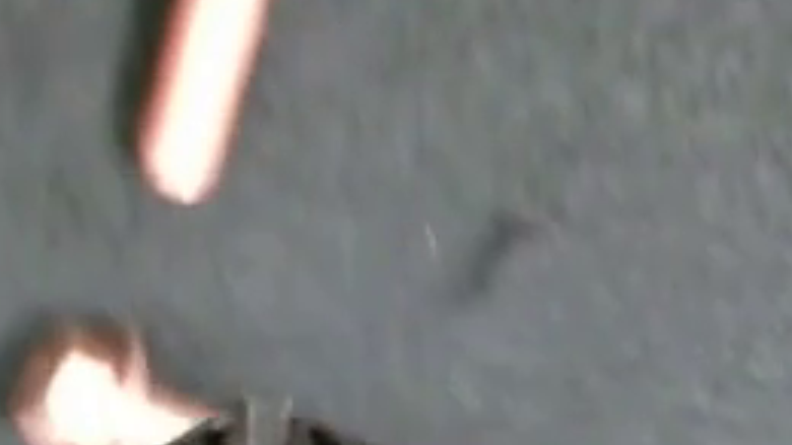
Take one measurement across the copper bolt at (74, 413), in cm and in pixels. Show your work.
True size ≈ 2.1 cm
Endpoints: (28, 444), (148, 364)
Apparent size = √((148 − 28)² + (444 − 364)²) = 144 px
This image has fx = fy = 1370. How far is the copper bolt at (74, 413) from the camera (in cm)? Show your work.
Distance from the camera = focal length × true size ÷ apparent size = 1370 × 2.1 ÷ 144 = 20.0 cm
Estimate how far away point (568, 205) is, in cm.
18.3
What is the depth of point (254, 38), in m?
0.162
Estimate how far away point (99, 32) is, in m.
0.160
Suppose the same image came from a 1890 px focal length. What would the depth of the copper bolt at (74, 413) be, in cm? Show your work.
Distance from the camera = focal length × true size ÷ apparent size = 1890 × 2.1 ÷ 144 = 27.6 cm
